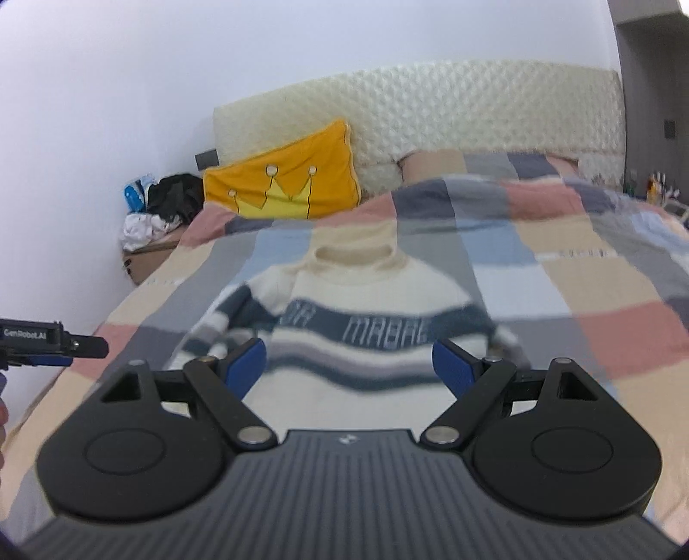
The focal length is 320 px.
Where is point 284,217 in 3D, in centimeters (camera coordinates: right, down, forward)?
(-21.7, -16.1, 104.4)

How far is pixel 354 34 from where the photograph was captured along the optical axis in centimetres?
101.8

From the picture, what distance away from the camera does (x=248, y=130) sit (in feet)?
3.850

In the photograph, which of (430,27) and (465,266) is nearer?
(465,266)

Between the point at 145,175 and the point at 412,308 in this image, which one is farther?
the point at 145,175

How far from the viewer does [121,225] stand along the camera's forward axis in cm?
120.0

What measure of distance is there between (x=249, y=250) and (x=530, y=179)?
0.881 m

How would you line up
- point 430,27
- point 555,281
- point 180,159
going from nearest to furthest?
point 555,281 < point 430,27 < point 180,159

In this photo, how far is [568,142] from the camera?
95.0cm

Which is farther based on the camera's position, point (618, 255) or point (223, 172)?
point (223, 172)

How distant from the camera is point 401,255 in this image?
632 millimetres

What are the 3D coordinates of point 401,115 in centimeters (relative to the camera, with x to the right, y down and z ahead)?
(18.5, -54.6, 106.1)

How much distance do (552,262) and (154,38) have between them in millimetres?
1922

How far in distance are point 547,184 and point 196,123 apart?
1.473 meters

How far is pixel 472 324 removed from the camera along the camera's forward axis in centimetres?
40.1

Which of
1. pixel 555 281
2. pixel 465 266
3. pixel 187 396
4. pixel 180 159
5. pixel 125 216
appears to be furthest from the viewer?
pixel 180 159

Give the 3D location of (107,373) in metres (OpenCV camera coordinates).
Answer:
(-0.478, 0.212, 0.471)

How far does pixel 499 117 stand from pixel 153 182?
1.548 metres

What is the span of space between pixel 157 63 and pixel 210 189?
2.786 feet

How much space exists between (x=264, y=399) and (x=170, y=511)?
0.368 metres

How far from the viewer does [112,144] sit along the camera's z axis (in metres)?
1.103

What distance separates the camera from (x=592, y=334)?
15.59 inches

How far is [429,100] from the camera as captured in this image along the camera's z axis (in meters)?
1.022
